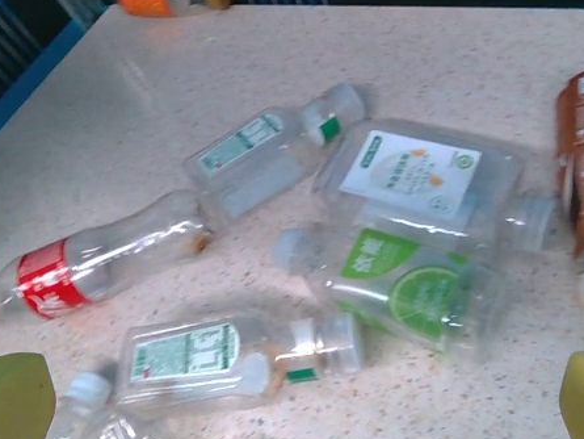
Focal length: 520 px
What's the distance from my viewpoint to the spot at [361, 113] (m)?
The camera is 0.448 m from the spot at [361, 113].
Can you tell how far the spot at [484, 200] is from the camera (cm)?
Depth: 34.0 cm.
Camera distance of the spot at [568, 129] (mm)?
350 mm.
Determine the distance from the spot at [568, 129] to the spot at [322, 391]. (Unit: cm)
About 24.9 cm apart.
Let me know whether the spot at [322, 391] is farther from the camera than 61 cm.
no
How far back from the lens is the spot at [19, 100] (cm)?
I'd say 71.7 cm.
